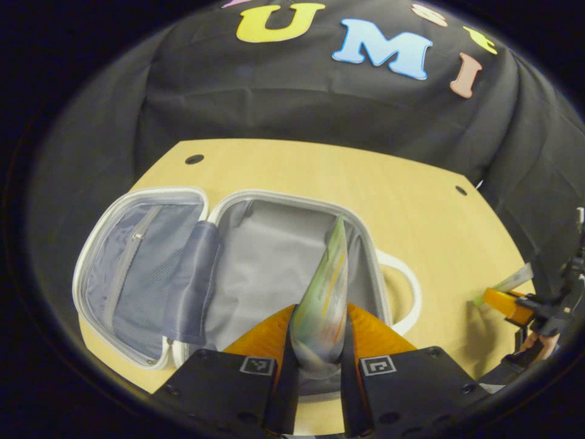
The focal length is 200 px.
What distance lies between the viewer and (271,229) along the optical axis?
1.020 feet

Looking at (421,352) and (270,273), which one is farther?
(270,273)

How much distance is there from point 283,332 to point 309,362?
0.026 m

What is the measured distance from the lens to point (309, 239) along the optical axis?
307 millimetres

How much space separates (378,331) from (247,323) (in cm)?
17.6

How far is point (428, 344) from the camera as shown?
0.186 m

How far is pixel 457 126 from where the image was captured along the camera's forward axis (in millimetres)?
535

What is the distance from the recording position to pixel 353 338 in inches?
3.20

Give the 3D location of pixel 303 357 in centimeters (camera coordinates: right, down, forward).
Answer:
(0.2, 7.7, 7.4)

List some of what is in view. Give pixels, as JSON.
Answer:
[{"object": "light wooden table", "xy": [308, 174]}, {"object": "green tube", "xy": [326, 293]}, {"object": "open white suitcase", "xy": [223, 268]}]

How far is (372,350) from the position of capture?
2.60 inches

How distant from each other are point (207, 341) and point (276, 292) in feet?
0.395

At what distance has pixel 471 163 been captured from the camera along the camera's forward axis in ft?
1.871

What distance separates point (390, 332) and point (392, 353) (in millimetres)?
21

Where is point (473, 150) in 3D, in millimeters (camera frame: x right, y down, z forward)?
(793, -370, 534)

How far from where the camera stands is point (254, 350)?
7.3 cm
